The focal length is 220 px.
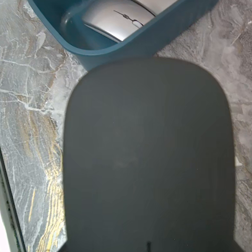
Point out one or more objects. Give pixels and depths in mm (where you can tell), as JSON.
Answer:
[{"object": "black mouse", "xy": [149, 148]}, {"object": "storage box", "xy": [132, 44], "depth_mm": 221}]

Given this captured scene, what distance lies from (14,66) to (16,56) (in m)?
0.016

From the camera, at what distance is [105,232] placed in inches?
2.70

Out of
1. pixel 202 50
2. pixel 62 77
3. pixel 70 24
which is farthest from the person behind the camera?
pixel 70 24

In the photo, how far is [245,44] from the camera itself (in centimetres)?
26.2

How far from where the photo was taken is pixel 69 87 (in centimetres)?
28.8

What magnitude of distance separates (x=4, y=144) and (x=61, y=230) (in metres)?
0.119

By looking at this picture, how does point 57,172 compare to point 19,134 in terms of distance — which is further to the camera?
point 19,134

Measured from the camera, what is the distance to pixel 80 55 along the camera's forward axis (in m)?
0.222

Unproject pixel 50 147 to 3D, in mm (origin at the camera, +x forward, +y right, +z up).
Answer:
(263, -84, -23)

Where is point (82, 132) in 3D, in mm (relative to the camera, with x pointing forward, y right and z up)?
(70, -13, -2)

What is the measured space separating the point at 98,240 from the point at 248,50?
0.912 feet

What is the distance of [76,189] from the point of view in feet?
0.232

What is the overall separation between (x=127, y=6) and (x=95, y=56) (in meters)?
0.112

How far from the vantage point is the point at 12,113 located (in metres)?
0.289

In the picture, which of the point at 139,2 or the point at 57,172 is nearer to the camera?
the point at 57,172

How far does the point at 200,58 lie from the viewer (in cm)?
26.7

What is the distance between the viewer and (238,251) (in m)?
0.074
